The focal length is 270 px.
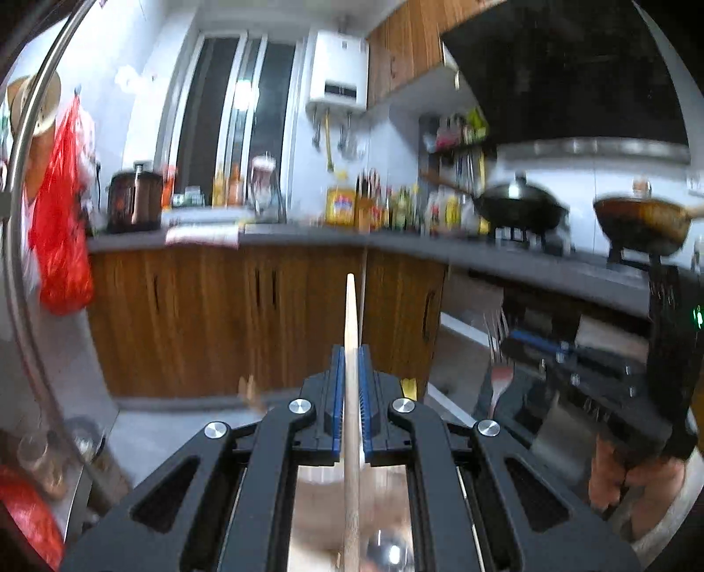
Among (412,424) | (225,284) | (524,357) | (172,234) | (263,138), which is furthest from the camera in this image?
(263,138)

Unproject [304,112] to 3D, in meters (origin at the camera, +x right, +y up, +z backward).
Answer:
(-0.266, 1.055, -1.362)

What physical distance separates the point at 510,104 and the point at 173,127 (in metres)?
1.793

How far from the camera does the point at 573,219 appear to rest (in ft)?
2.403

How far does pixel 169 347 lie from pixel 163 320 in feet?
0.371

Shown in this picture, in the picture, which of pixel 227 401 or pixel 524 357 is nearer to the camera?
pixel 524 357

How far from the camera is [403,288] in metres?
0.872

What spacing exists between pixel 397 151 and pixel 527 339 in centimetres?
147.2

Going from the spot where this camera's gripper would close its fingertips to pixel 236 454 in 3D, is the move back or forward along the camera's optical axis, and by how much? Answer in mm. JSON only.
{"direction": "back", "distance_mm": 69}

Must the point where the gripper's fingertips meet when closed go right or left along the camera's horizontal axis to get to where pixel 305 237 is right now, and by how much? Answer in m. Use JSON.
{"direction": "left", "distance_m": 0.162}

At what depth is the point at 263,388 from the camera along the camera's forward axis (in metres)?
1.085

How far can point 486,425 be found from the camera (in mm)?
66

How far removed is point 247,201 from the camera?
142.4 centimetres

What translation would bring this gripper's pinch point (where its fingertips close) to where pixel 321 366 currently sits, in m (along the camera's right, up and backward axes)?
(-0.123, -0.308, -1.039)

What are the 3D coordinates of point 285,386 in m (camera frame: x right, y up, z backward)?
(-0.281, -0.433, -1.126)

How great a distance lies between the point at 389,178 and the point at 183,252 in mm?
1086

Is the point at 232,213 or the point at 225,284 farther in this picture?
the point at 232,213

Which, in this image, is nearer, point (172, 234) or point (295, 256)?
point (172, 234)

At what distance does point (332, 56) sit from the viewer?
1172mm

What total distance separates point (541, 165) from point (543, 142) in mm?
103

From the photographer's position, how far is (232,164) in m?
1.427

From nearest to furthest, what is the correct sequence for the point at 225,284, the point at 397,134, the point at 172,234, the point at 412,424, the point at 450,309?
the point at 412,424
the point at 450,309
the point at 172,234
the point at 225,284
the point at 397,134

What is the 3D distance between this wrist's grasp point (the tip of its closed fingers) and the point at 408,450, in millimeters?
68

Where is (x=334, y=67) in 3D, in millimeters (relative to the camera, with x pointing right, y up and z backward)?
(-85, 1301, -1202)

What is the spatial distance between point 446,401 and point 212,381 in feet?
2.959

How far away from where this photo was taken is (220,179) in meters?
1.317

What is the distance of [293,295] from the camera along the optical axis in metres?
1.041
